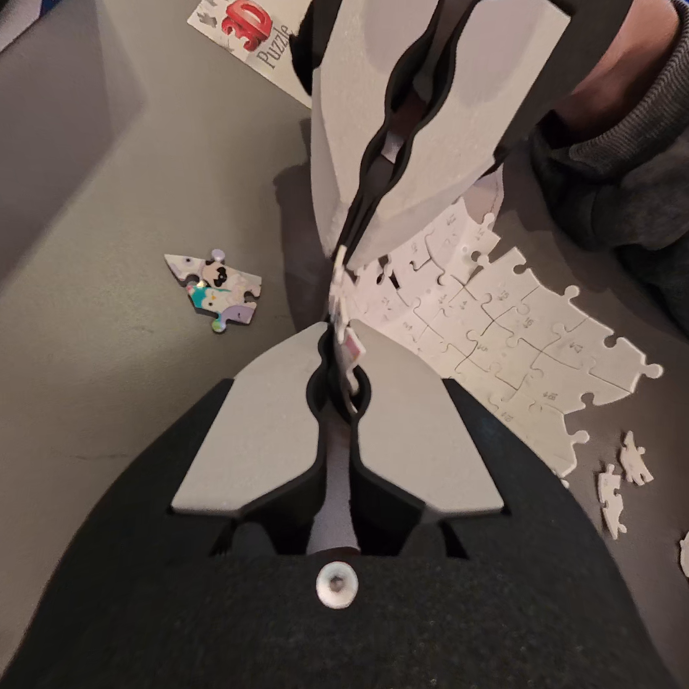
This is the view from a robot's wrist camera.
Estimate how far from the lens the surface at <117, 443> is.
roughly 0.124 meters
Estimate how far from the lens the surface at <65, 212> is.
roughly 0.132 meters
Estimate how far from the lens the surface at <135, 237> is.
roughly 0.141 meters
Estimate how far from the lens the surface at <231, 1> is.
roughly 0.184 meters
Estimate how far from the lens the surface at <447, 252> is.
roughly 0.173 meters
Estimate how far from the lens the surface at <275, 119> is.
roughly 0.182 meters
